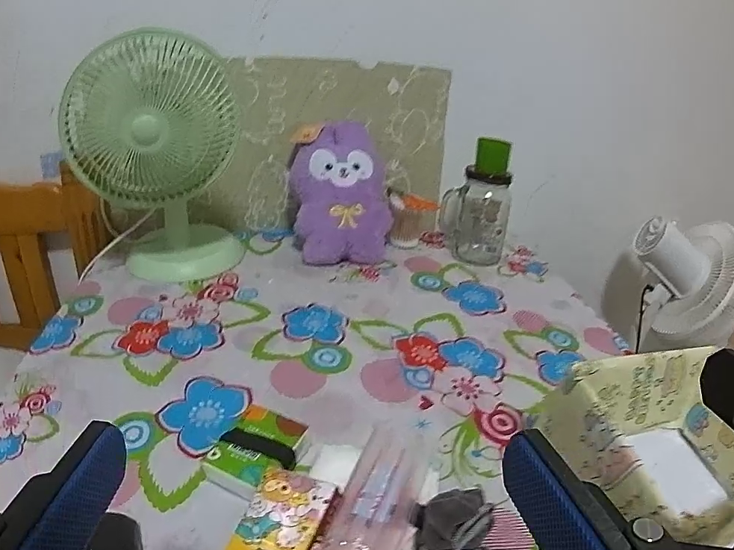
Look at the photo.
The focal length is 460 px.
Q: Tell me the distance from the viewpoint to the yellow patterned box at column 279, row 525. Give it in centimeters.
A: ~25.1 centimeters
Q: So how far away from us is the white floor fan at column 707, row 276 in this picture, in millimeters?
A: ~632 millimeters
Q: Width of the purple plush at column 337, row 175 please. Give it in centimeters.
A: ~12.5 centimeters
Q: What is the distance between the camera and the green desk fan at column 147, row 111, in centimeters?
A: ~44.3 centimeters
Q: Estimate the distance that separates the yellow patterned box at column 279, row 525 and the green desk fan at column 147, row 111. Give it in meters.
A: ~0.416 meters
